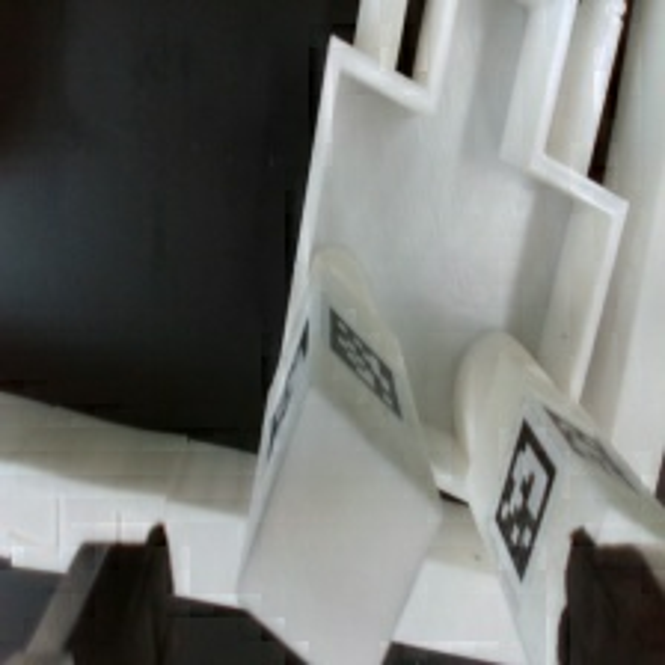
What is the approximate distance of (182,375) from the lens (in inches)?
7.22

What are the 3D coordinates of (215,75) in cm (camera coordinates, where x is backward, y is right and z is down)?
(-16.8, -4.4, -5.1)

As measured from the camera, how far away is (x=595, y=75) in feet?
0.530

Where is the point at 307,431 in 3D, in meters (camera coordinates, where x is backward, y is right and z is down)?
(-0.085, -0.005, 0.011)

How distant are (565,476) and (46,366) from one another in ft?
0.589

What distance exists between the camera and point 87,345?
179mm

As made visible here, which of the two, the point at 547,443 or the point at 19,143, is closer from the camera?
the point at 547,443

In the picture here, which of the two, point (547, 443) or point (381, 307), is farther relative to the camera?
point (381, 307)

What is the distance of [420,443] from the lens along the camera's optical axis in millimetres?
104

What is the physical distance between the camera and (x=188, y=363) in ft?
0.600

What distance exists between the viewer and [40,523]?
0.514ft

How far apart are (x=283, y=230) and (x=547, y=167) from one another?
9.3 cm

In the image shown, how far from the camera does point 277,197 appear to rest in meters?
0.176

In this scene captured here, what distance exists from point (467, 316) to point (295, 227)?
0.230 ft

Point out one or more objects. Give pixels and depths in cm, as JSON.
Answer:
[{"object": "flat plate", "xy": [357, 328], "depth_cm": 12.8}]

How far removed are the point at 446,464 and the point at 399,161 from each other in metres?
0.065

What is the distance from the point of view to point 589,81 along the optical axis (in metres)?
0.162

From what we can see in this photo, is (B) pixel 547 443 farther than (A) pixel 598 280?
No
